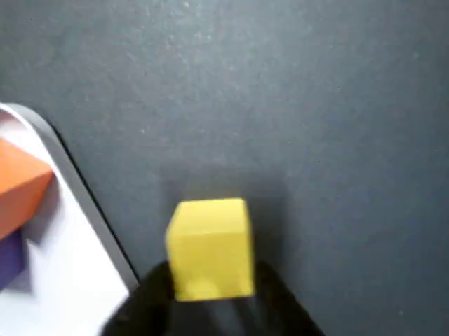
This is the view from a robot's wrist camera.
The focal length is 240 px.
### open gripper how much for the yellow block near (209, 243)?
around 2.4 cm

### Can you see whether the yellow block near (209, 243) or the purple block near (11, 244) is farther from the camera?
the purple block

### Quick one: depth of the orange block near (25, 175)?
around 7.6 cm

